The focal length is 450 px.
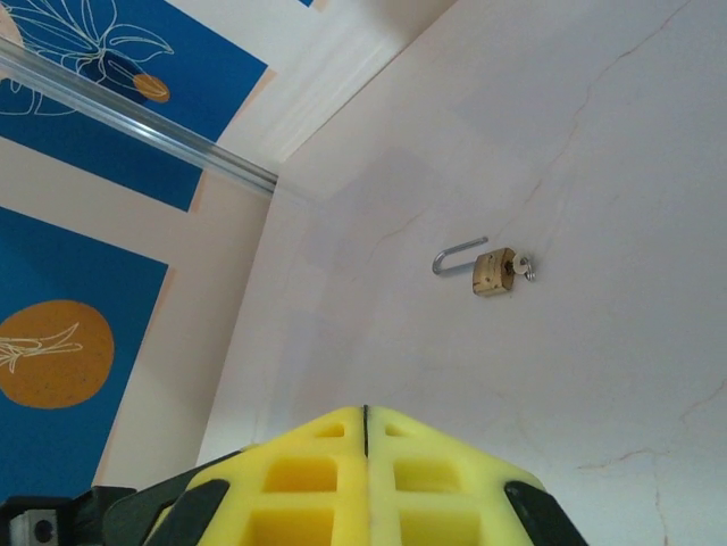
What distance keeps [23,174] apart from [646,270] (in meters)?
0.841

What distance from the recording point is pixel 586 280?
25.4 centimetres

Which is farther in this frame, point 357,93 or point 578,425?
point 357,93

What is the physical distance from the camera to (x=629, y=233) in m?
0.243

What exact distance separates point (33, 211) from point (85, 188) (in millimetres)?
84

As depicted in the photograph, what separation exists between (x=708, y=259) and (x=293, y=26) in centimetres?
56.9

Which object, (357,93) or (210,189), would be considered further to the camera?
(210,189)

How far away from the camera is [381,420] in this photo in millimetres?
85

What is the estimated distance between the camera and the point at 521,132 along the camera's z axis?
344 mm

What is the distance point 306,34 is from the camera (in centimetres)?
60.8

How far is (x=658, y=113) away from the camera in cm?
25.4

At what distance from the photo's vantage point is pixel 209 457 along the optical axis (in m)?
0.655

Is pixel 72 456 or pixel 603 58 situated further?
pixel 72 456

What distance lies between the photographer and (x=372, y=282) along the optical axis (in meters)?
0.448

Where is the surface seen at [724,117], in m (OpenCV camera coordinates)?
(0.183, -0.078, 0.223)

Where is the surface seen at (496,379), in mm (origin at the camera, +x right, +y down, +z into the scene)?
(86, 67, 281)

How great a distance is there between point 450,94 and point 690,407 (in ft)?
1.174

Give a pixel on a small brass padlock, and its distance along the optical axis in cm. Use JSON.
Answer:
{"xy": [494, 274], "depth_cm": 29.8}
